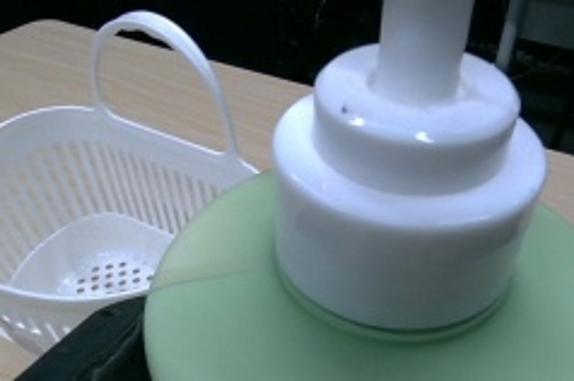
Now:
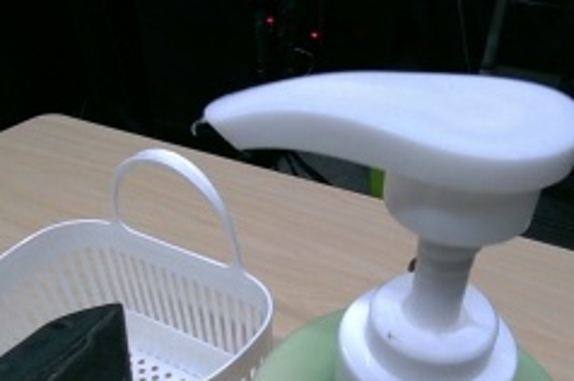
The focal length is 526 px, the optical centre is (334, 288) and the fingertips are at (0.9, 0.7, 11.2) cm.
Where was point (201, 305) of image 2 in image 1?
[193, 201]
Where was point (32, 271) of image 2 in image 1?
[7, 163]
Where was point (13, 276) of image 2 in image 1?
out of view
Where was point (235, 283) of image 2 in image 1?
[229, 173]
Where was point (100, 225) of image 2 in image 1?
[82, 112]
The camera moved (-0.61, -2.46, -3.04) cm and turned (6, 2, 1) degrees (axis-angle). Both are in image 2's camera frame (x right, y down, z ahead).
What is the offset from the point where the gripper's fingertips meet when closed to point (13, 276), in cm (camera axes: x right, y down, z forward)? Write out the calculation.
In image 1: out of view, so can't triangulate
Depth ≈ 29.3 cm
Right of the camera = (x - centre x) × depth / focal length = (13 - 334) × 29.3 / 526 = -17.9 cm
Down from the camera = (y - centre y) × depth / focal length = (276 - 288) × 29.3 / 526 = -0.7 cm
From the fingertips = (right, down, depth) - fingertips = (-17.9, -0.7, 29.3) - (0.9, 0.7, 11.2) = (-18.8, -1.4, 18.1) cm
Between the fingers? no
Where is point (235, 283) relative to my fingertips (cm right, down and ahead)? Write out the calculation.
In image 1: (229, 173)
Lens distortion: small
Without the rotation = (229, 173) rotated by (-6, -2, -1) degrees = (210, 231)
Disparity in y = 231 - 283 = -52 px
Pixels from centre = 231 - 288 = -57 px
Depth = (focal length × move down - pixels from centre × move ahead) / disparity = (526 × (-2.46) - (-57) × (-3.04)) / (-52) = (-1293.96 - 173.28) / (-52) = -1467.24 / (-52) = 28.2 cm
Right of the camera = (x - centre x) × depth / focal length = (235 - 334) × 28.2 / 526 = -5.3 cm
Down from the camera = (y - centre y) × depth / focal length = (283 - 288) × 28.2 / 526 = -0.3 cm
From the fingertips = (right, down, depth) - fingertips = (-5.3, -0.3, 28.2) - (0.9, 0.7, 11.2) = (-6.2, -1.0, 17.0) cm
Between the fingers? no
